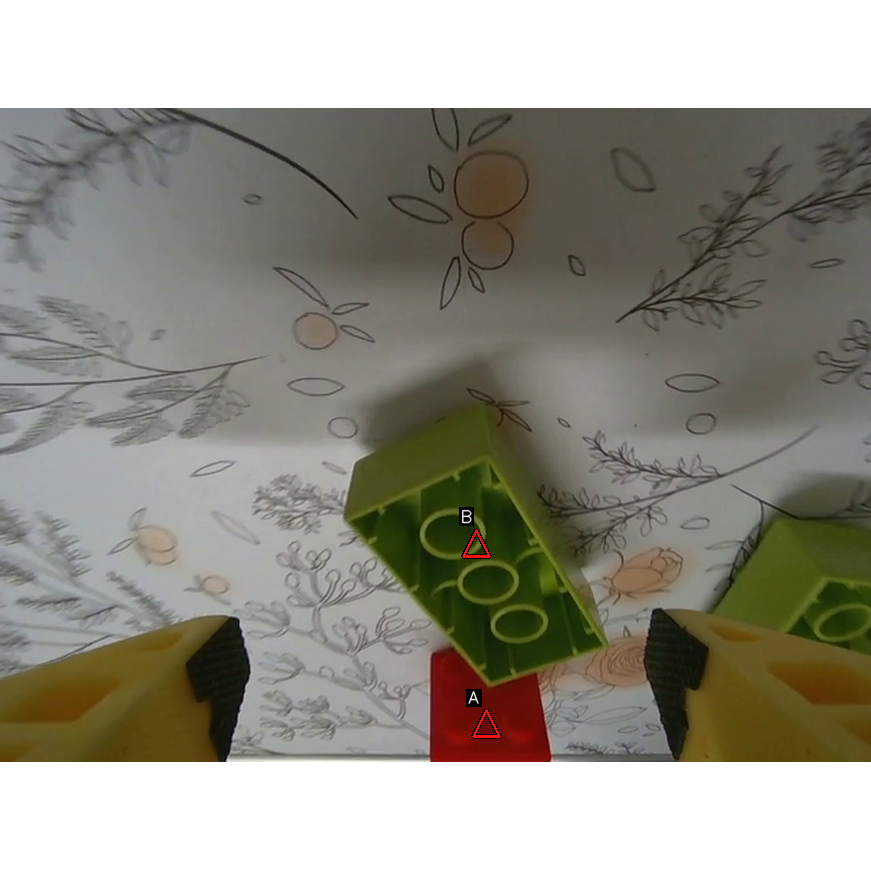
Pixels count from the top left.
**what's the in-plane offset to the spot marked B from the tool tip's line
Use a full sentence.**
Aligning the claw with the spot marked B in the gripper's frame takes 6 millimeters to the right and 7 millimeters up.

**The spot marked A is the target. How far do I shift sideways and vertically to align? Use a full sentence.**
To face the spot marked A head-on, the hand should translate 12 millimeters to the right and 57 millimeters down.

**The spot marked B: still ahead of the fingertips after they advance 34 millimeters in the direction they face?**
no

